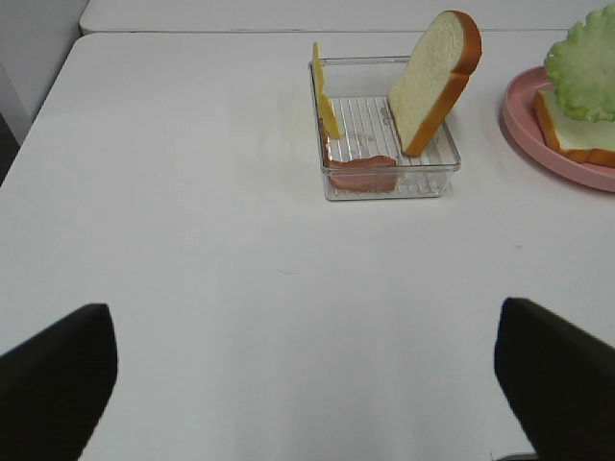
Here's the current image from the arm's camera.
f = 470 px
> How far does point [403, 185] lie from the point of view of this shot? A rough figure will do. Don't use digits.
four hundred seventy-four millimetres
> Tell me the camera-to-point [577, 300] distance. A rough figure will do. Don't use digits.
four hundred eight millimetres
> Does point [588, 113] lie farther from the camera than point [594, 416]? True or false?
true
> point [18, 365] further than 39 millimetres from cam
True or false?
true
